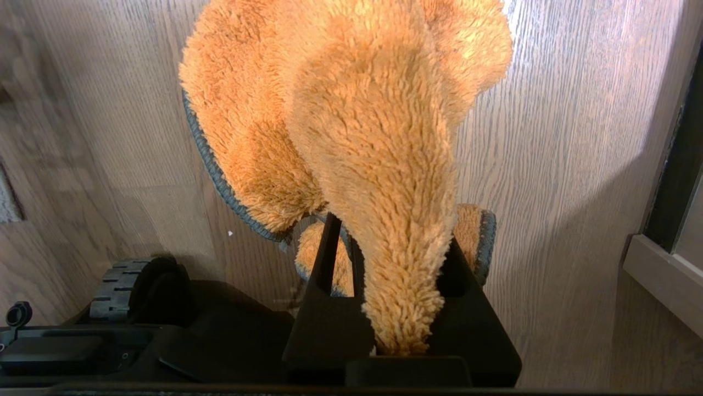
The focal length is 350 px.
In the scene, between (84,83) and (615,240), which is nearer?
(84,83)

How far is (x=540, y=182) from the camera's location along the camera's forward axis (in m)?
0.48

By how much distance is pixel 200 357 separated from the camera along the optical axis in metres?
0.37

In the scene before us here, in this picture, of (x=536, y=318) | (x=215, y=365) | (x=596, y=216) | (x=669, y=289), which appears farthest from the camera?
(x=536, y=318)

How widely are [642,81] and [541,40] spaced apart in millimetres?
141

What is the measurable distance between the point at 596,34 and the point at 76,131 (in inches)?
26.23

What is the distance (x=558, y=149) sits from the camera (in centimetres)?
46.4

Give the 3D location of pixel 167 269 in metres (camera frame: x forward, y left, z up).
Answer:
(0.512, 0.265, -0.111)

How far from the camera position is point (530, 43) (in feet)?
1.35

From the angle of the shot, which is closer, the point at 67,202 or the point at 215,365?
the point at 215,365

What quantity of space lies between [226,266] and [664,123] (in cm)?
63.6

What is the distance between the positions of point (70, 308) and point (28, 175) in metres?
0.24

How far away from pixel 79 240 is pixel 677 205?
2.745 ft

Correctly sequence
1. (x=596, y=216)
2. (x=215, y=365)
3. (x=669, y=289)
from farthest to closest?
(x=596, y=216) → (x=669, y=289) → (x=215, y=365)

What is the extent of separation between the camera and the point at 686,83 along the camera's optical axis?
42.4 centimetres

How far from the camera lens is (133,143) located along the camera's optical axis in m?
0.47

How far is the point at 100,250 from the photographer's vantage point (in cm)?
54.3

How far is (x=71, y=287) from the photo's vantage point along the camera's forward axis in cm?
57.3

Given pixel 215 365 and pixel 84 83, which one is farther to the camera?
pixel 84 83

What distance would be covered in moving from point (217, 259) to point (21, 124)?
0.31m

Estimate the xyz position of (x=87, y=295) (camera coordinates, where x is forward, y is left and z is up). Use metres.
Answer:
(0.579, 0.433, -0.172)

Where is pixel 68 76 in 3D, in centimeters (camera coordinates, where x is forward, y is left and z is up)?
(44.2, 35.3, 14.5)

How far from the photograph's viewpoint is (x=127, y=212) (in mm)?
515
